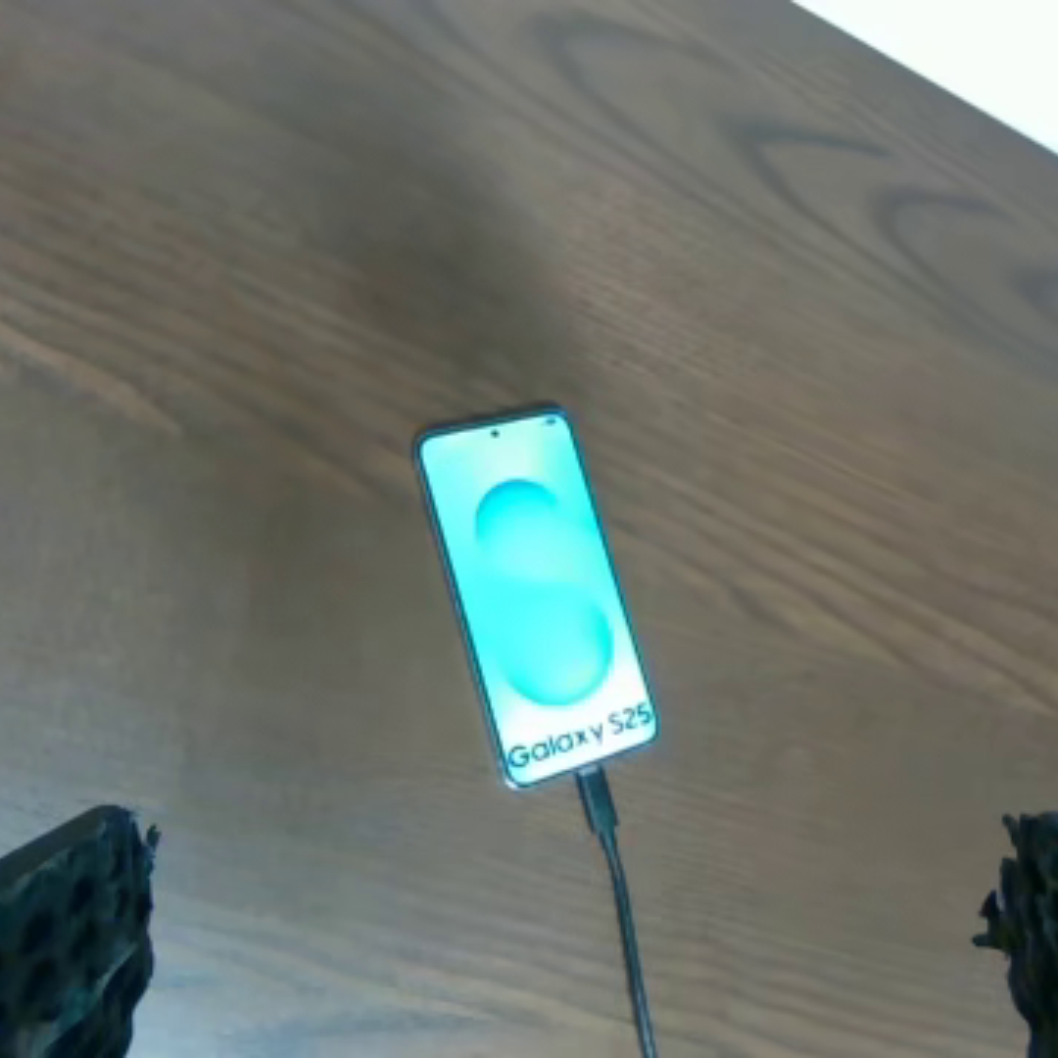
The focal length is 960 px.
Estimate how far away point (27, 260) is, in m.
0.347
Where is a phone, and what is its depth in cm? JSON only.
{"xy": [571, 709], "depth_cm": 38.4}
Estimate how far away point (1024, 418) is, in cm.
53.2
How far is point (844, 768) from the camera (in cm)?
43.8
